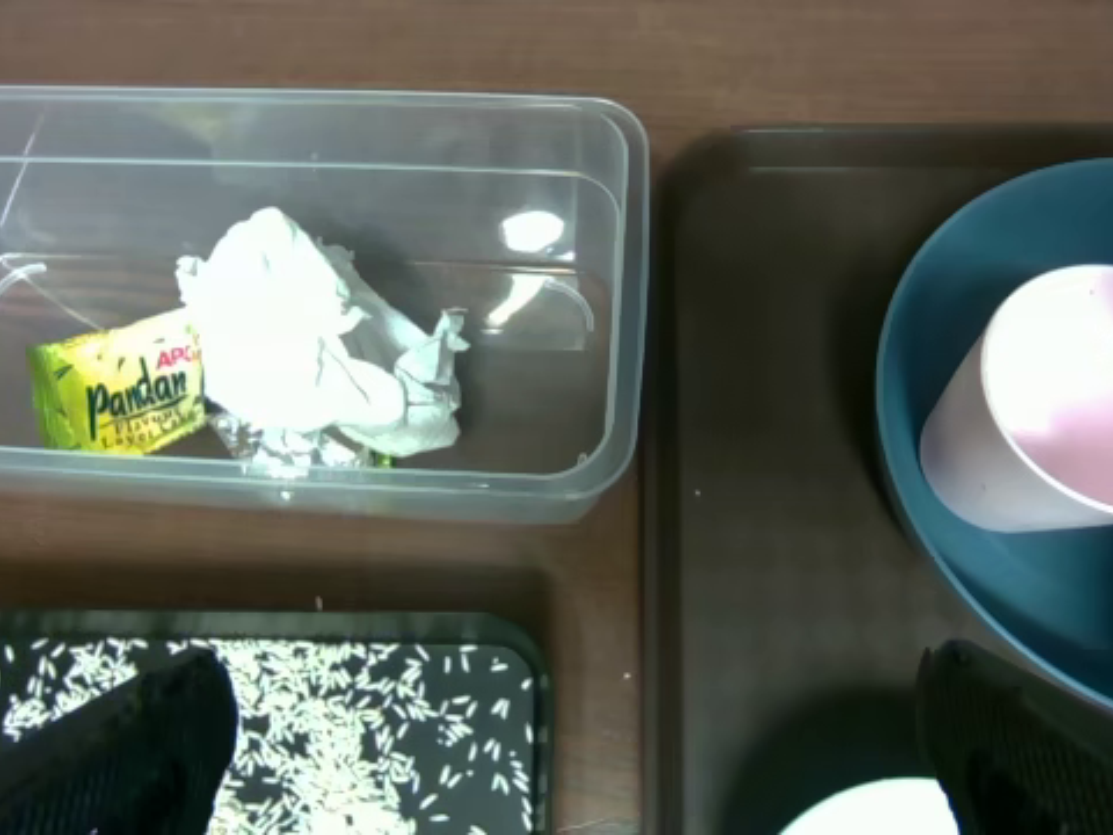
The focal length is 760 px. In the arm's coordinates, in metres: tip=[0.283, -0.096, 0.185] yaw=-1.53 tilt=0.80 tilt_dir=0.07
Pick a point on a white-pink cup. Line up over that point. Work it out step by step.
White-pink cup: at (1097, 427)
Spot straight below the gripper: (580, 685)
Error right in the picture ≈ 0.161 m
Error up in the picture ≈ 0.074 m
Picture right, in the arm's axes = (cos(yaw), sin(yaw)) = (cos(-1.53), sin(-1.53)) = (0.041, -0.999)
Picture up, in the arm's axes = (-sin(yaw), cos(yaw)) = (0.999, 0.041)
Move = error right × picture right + error up × picture up = 0.161 × (0.041, -0.999) + 0.074 × (0.999, 0.041) = (0.081, -0.158) m
Goal = tip + move = (0.283, -0.096) + (0.081, -0.158) = (0.364, -0.254) m
Distance to move = √(0.081² + (-0.158)²) = 0.178 m
Lined up to begin with (within 0.02 m)? 0.178 ≥ 0.02, so no
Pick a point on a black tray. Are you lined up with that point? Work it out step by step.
Black tray: at (798, 601)
Spot straight below the gripper: (580, 685)
Error right in the picture ≈ 0.081 m
Error up in the picture ≈ 0.030 m
Picture right, in the arm's axes = (cos(yaw), sin(yaw)) = (cos(-1.53), sin(-1.53)) = (0.041, -0.999)
Picture up, in the arm's axes = (-sin(yaw), cos(yaw)) = (0.999, 0.041)
Move = error right × picture right + error up × picture up = 0.081 × (0.041, -0.999) + 0.030 × (0.999, 0.041) = (0.033, -0.080) m
Goal = tip + move = (0.283, -0.096) + (0.033, -0.080) = (0.316, -0.176) m
Distance to move = √(0.033² + (-0.080)²) = 0.087 m
Lined up (within 0.02 m)? 0.087 ≥ 0.02, so no
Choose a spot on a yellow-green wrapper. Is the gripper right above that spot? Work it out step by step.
Yellow-green wrapper: at (117, 379)
Spot straight below the gripper: (580, 685)
Error right in the picture ≈ -0.190 m
Error up in the picture ≈ 0.117 m
Picture right, in the arm's axes = (cos(yaw), sin(yaw)) = (cos(-1.53), sin(-1.53)) = (0.041, -0.999)
Picture up, in the arm's axes = (-sin(yaw), cos(yaw)) = (0.999, 0.041)
Move = error right × picture right + error up × picture up = -0.190 × (0.041, -0.999) + 0.117 × (0.999, 0.041) = (0.109, 0.195) m
Goal = tip + move = (0.283, -0.096) + (0.109, 0.195) = (0.392, 0.099) m
Distance to move = √(0.109² + 0.195²) = 0.223 m
Lined up (within 0.02 m)? 0.223 ≥ 0.02, so no
